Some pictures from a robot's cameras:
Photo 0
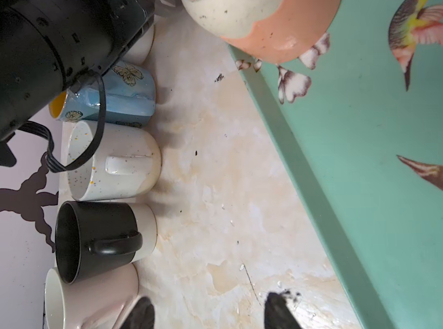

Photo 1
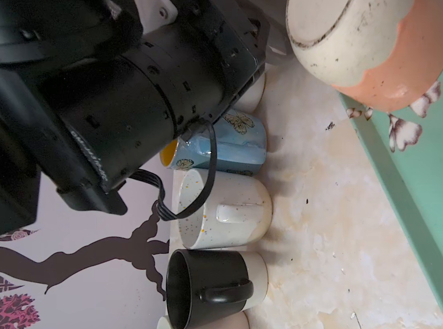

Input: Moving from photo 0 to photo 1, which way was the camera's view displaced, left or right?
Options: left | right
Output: left
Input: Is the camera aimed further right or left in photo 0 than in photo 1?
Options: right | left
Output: right
